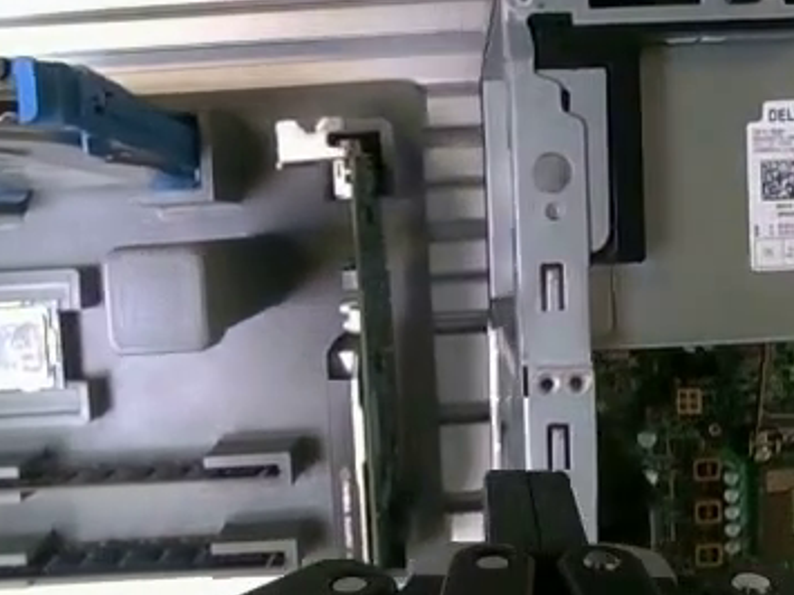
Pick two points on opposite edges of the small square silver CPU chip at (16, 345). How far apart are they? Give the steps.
True span ≈ 3.6 cm
Edges: (14, 302), (19, 389)
Span in pixels = √((19 - 14)² + (389 - 302)²) = 87 px
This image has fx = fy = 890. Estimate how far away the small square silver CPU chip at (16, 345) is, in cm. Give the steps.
Depth = focal length · true span / span in pixels = 890 · 3.6 / 87 = 36.8 cm
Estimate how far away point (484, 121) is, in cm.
36.7
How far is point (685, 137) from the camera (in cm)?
22.1
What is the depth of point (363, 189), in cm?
30.3
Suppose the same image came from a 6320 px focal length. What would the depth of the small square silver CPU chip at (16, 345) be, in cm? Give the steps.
Depth = focal length · true span / span in pixels = 6320 · 3.6 / 87 = 261.5 cm
